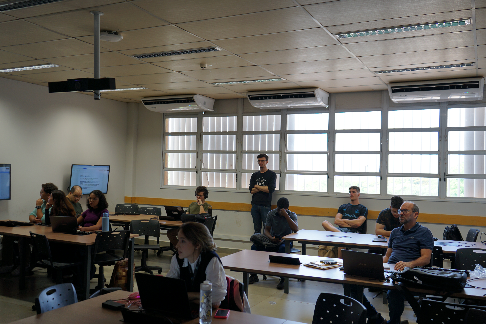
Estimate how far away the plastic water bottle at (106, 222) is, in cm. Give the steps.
Edges: (105, 211), (106, 231)
True size ≈ 26.9 cm
Size in pixels = √((106 − 105)² + (231 − 211)²) = 20 px
Focal length ≈ 460 px
Distance from the camera = focal length × true size / size in pixels = 460 × 26.9 / 20 = 618.7 cm
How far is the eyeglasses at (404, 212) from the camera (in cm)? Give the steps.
Edges: (397, 210), (410, 210)
True size ≈ 13.7 cm
Size in pixels = 410 − 397 = 13 px
Distance from the camera = focal length × true size / size in pixels = 460 × 13.7 / 13 = 484.8 cm
